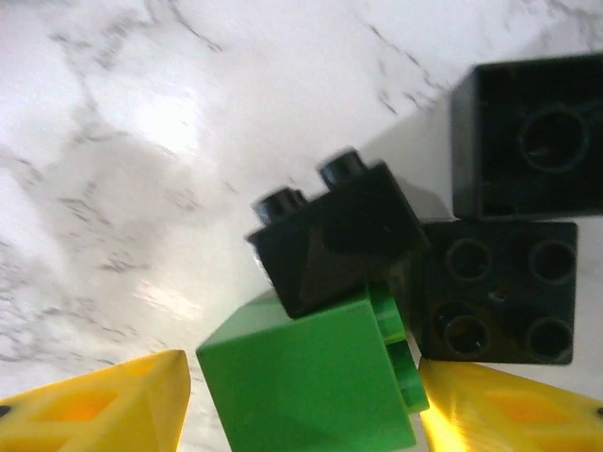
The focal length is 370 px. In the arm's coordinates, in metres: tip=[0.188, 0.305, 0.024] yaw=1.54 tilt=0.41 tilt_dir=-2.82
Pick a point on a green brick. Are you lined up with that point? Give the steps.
Green brick: pixel (293, 362)
Going straight down, the gripper lands at: (303, 372)
Error right in the image ~ 0.001 m
Error up in the image ~ 0.011 m
Image right, in the arm's axes = (cos(yaw), sin(yaw)) = (cos(1.54), sin(1.54)) = (0.031, 1.000)
Image up, in the arm's axes = (-sin(yaw), cos(yaw)) = (-1.000, 0.031)
Move = error right * image right + error up * image up = 0.001 * (0.031, 1.000) + 0.011 * (-1.000, 0.031) = (-0.011, 0.001) m
Goal = tip + move = (0.188, 0.305) + (-0.011, 0.001) = (0.177, 0.306) m
Distance to move = sqrt((-0.011)**2 + 0.001**2) = 0.011 m
Lined up (within 0.02 m)? 0.011 < 0.02, so yes
